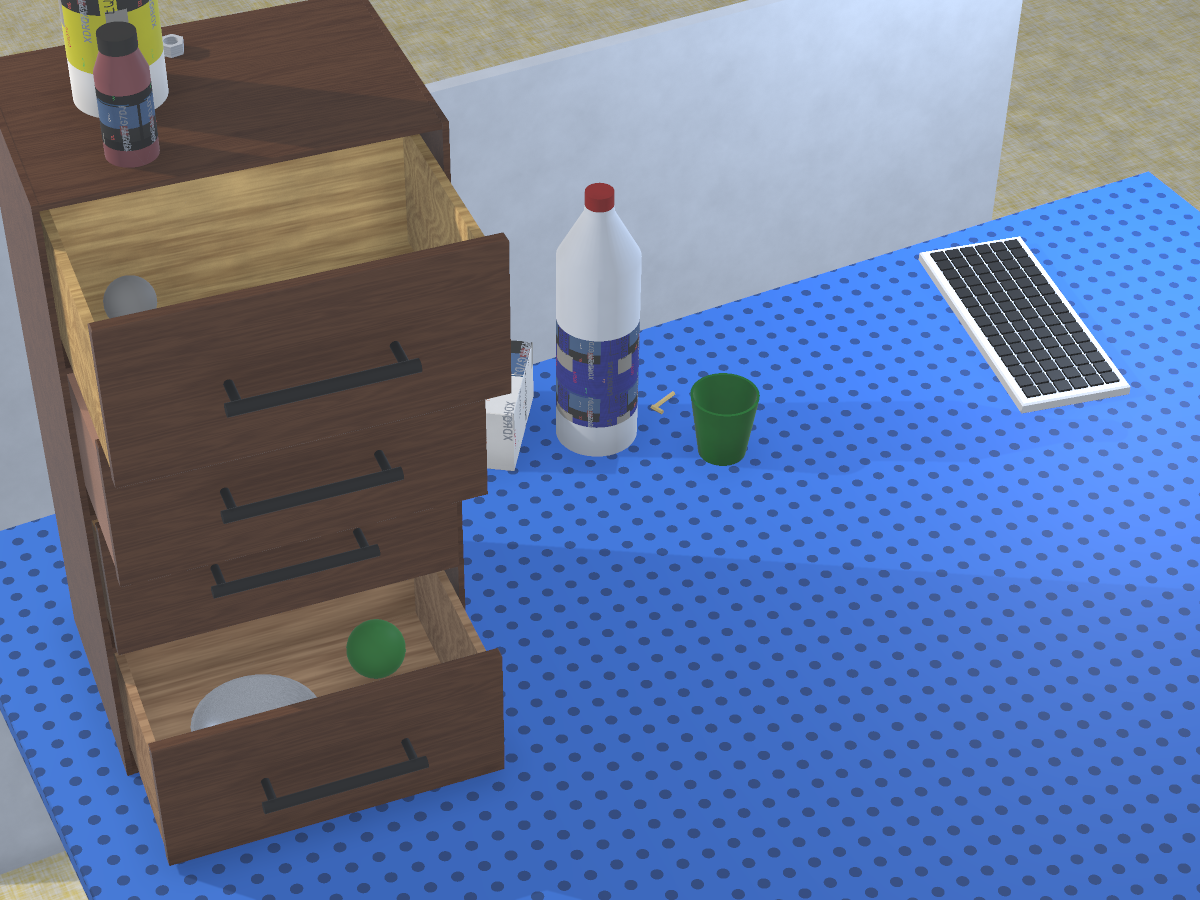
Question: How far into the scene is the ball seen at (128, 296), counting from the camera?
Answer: 6.3 ft

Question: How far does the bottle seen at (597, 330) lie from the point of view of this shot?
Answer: 8.0 ft

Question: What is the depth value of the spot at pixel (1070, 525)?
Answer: 8.1 ft

